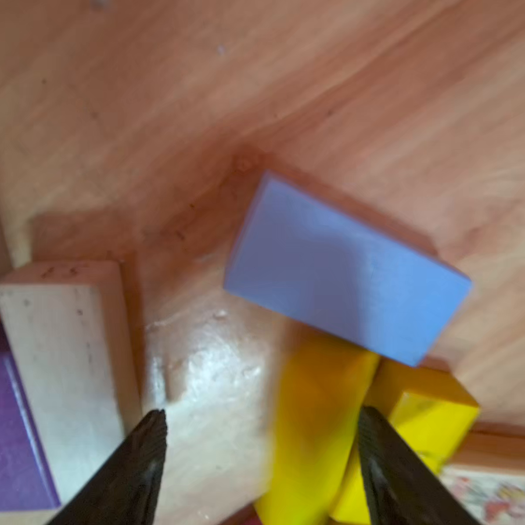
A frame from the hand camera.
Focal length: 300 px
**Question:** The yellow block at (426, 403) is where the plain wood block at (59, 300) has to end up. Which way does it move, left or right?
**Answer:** right

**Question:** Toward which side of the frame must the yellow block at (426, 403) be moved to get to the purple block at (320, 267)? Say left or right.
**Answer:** left

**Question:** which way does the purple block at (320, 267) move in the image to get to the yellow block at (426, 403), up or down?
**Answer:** down

